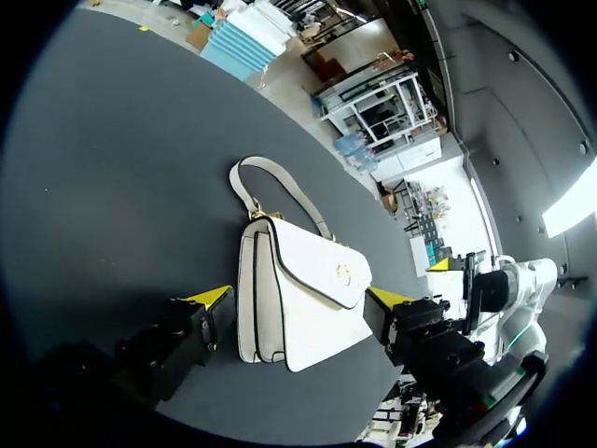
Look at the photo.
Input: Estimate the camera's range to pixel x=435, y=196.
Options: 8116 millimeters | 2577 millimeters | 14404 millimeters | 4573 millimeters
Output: 4573 millimeters
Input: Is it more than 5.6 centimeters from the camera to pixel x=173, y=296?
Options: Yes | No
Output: Yes
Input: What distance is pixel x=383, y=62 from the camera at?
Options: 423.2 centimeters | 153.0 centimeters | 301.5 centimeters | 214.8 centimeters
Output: 214.8 centimeters
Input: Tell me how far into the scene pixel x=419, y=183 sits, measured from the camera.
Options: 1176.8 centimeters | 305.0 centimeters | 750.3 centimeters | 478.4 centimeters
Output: 478.4 centimeters
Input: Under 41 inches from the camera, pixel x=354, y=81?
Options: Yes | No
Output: No
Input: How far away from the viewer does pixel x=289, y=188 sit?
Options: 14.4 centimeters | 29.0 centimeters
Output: 29.0 centimeters
